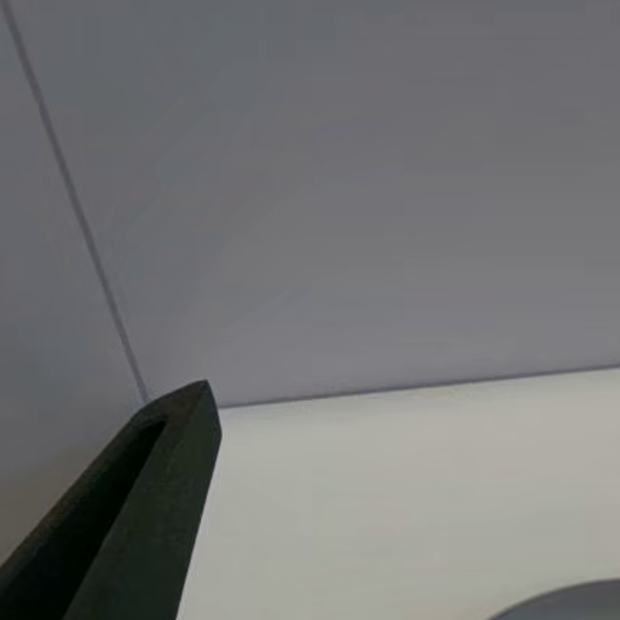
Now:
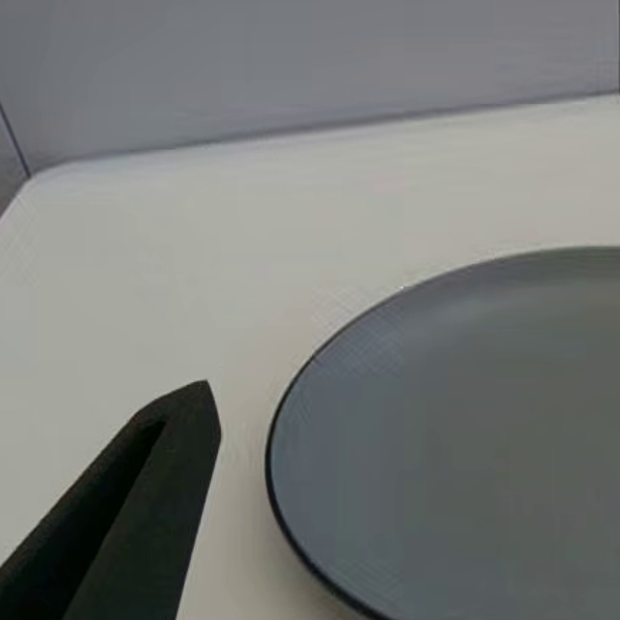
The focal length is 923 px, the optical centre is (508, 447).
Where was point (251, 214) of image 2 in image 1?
[354, 485]
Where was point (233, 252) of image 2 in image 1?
[340, 532]
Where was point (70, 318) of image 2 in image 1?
[204, 598]
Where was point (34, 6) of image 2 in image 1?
[178, 291]
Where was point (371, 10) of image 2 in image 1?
[462, 295]
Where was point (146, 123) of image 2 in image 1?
[261, 377]
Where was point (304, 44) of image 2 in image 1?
[402, 320]
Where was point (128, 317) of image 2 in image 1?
[254, 600]
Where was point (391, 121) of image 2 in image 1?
[474, 381]
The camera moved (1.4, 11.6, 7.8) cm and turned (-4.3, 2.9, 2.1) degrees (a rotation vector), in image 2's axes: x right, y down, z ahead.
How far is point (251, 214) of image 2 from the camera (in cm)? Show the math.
Same point in image 1: (354, 485)
Lens distortion: small
Without the rotation = (354, 485) rotated by (4.3, -2.9, -2.1) degrees = (306, 422)
Parallax in y = 422 - 214 = 208 px
Pixels from centre = 422 - 447 = -25 px
Depth = (focal length * move down - pixels from centre * move ahead) / parallax = (923 * 11.6 - (-25) * 7.8) / 208 = (10706.8 - (-195)) / 208 = 10901.8 / 208 = 52.4 cm
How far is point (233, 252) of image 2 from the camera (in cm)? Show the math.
Same point in image 1: (340, 532)
Lens distortion: small
Without the rotation = (340, 532) rotated by (4.3, -2.9, -2.1) degrees = (294, 470)
Parallax in y = 470 - 252 = 218 px
Pixels from centre = 470 - 447 = 23 px
Depth = (focal length * move down - pixels from centre * move ahead) / parallax = (923 * 11.6 - 23 * 7.8) / 218 = (10706.8 - 179.4) / 218 = 10527.4 / 218 = 48.3 cm
